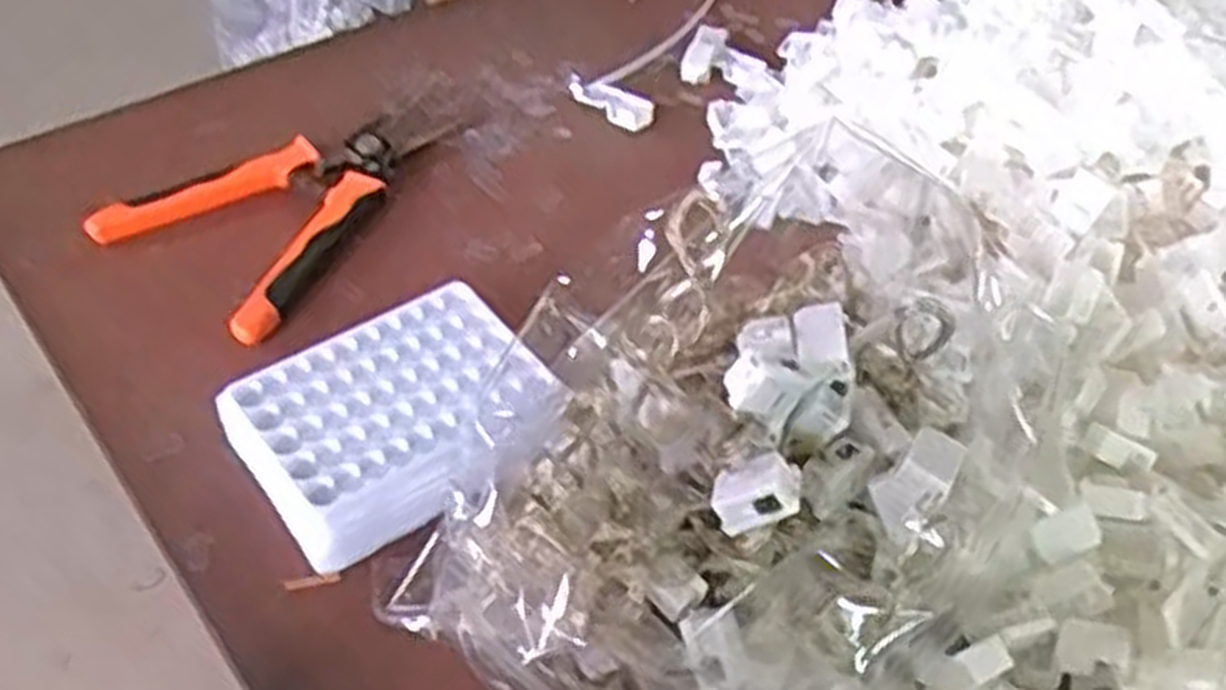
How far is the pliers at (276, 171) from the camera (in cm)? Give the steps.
Edge pixels: (102, 245), (459, 116)
Physical span across the line of sight ≈ 21.1 cm
Apparent span = sqrt((459 - 102)^2 + (245 - 116)^2) = 380 px
Focal length ≈ 1160 px
Depth = focal length * physical span / apparent span = 1160 * 21.1 / 380 = 64.4 cm
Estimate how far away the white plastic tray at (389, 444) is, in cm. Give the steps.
Edge pixels: (265, 496), (511, 330)
Physical span across the line of sight ≈ 13.2 cm
Apparent span = sqrt((511 - 265)^2 + (496 - 330)^2) = 297 px
Depth = focal length * physical span / apparent span = 1160 * 13.2 / 297 = 51.6 cm
